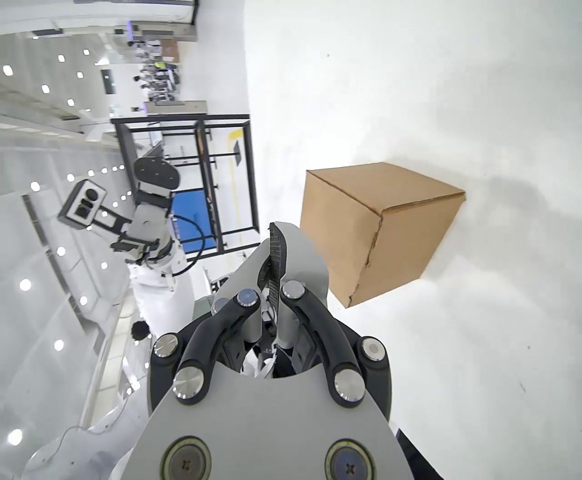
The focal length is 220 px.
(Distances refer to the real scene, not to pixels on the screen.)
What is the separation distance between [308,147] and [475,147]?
216 millimetres

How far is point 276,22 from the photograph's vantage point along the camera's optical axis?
1.024 ft

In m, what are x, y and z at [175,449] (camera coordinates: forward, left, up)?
(0.048, 0.021, -0.048)

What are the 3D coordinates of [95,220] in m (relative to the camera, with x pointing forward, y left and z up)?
(0.332, 0.263, 0.028)

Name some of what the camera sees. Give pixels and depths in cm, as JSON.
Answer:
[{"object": "carton", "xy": [376, 232], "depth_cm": 12.5}]

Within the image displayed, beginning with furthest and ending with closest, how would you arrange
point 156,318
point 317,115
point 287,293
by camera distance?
point 156,318
point 317,115
point 287,293

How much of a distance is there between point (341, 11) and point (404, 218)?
0.744 ft

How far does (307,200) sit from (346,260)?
0.205 ft

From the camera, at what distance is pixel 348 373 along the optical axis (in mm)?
58

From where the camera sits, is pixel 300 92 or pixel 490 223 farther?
pixel 300 92

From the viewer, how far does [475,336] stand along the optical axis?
5.92 inches

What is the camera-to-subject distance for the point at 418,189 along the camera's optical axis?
0.466 ft

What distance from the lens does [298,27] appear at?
26.6cm

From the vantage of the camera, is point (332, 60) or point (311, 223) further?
point (332, 60)

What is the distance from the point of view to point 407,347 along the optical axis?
217 millimetres

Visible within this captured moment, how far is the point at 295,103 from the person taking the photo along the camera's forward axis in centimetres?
31.8

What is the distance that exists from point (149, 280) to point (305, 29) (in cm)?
47.2

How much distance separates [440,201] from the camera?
13.2 cm
